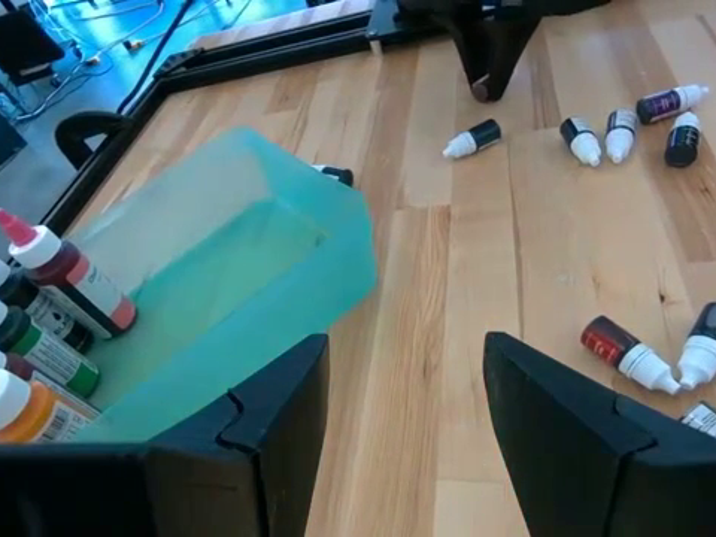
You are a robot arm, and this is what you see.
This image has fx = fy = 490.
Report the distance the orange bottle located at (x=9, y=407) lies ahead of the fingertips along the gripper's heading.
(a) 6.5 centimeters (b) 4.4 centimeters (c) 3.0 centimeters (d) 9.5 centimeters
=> d
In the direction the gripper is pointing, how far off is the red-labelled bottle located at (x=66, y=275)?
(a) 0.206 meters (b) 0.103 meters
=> a
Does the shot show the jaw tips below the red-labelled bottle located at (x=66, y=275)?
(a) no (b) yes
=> b
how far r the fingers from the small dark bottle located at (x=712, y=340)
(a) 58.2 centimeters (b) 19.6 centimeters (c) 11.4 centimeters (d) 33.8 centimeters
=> b
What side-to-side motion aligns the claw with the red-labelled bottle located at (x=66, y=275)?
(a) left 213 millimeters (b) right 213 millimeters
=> a
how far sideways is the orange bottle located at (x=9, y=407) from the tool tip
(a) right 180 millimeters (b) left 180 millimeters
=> b
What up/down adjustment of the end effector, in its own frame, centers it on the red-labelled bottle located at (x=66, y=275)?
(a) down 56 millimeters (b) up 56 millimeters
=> a
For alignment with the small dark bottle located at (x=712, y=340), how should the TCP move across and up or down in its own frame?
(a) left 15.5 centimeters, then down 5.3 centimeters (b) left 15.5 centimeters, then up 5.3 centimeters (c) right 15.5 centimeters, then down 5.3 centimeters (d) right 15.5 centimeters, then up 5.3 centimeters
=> c
